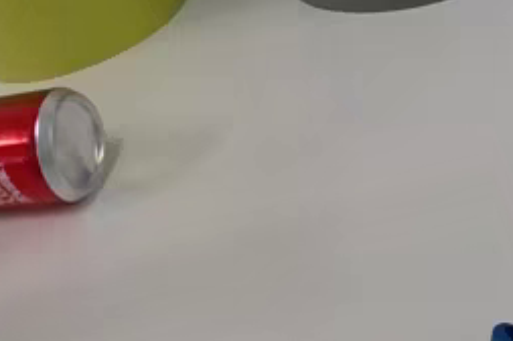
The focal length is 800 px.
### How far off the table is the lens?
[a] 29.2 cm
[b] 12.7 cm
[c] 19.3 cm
c

